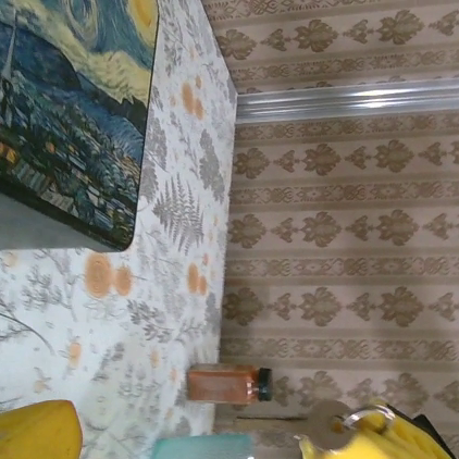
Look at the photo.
sideways offset the Starry Night painted box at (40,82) vs gripper
Give it in centimeters. A rough figure will do. Count right as positive. Answer: -10
Quick one: in the hand's frame, is the Starry Night painted box up or down from the tool line, and how far, in centimeters? A rough figure will do. Use signs: + is up. Answer: 6
If the hand keeps moving straight where it points, how far until the fingertips are level with the Starry Night painted box, in centimeters? A rough figure will do. Answer: 12
